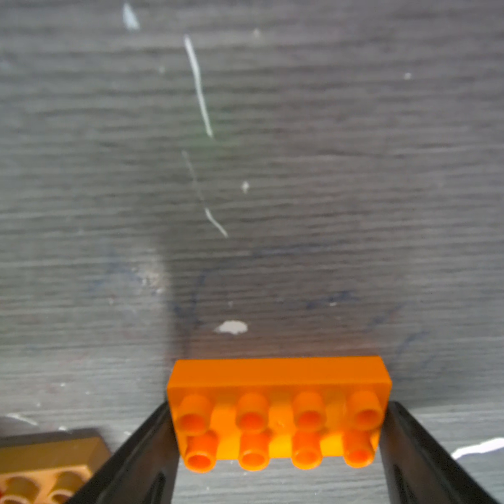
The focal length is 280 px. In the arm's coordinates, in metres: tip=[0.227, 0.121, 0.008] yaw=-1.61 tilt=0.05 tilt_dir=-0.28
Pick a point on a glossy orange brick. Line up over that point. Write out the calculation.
Glossy orange brick: pixel (276, 375)
Spot straight below the gripper: (291, 414)
Error right in the image ~ -0.005 m
Error up in the image ~ 0.023 m
Image right, in the arm's axes = (cos(yaw), sin(yaw)) = (cos(-1.61), sin(-1.61)) = (-0.039, -0.999)
Image up, in the arm's axes = (-sin(yaw), cos(yaw)) = (0.999, -0.039)
Move = error right * image right + error up * image up = -0.005 * (-0.039, -0.999) + 0.023 * (0.999, -0.039) = (0.023, 0.004) m
New position = tip + move = (0.227, 0.121) + (0.023, 0.004) = (0.250, 0.125) m
Length of the move = sqrt(0.023**2 + 0.004**2) = 0.023 m
Lined up before the move (within 0.02 m)? 0.023 >= 0.02, so no
